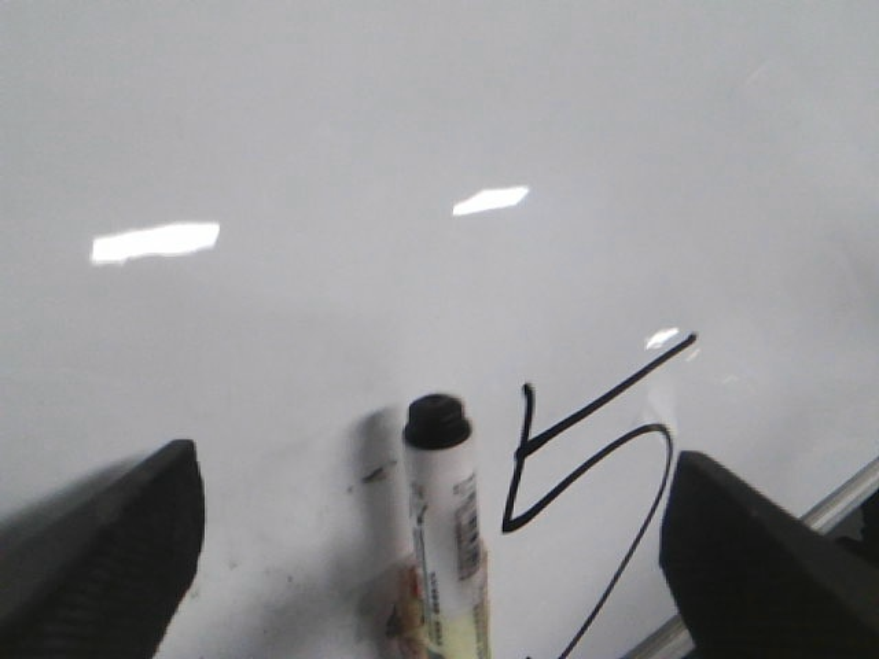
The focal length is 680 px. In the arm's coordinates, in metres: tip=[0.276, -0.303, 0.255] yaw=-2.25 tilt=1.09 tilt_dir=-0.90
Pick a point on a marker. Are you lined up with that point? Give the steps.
Marker: at (447, 522)
Where the gripper would land if lowered vertically: (311, 609)
Gap right in the picture ≈ 0.023 m
Gap up in the picture ≈ 0.015 m
Picture right, in the arm's axes = (cos(yaw), sin(yaw)) = (cos(-2.25), sin(-2.25)) = (-0.628, -0.778)
Picture up, in the arm's axes = (-sin(yaw), cos(yaw)) = (0.778, -0.628)
Move = gap right * picture right + gap up * picture up = 0.023 * (-0.628, -0.778) + 0.015 * (0.778, -0.628) = (-0.003, -0.027) m
New position = tip + move = (0.276, -0.303) + (-0.003, -0.027) = (0.273, -0.330) m
Distance to move = sqrt((-0.003)^2 + (-0.027)^2) = 0.027 m
Lined up (within 0.02 m)? 0.027 >= 0.02, so no
